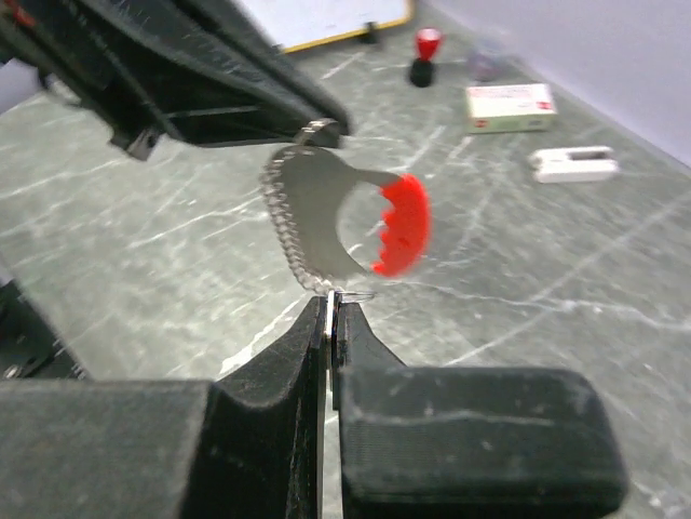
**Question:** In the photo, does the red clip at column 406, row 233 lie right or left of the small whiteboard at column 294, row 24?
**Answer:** right

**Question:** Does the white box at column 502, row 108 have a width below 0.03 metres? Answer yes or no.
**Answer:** no

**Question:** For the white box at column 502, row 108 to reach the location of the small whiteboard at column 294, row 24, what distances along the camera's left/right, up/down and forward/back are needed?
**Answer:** left 0.286 metres, then up 0.140 metres, then forward 0.050 metres

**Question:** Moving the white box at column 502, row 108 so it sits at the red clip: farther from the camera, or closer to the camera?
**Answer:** closer

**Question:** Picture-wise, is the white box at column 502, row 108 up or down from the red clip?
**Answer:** up

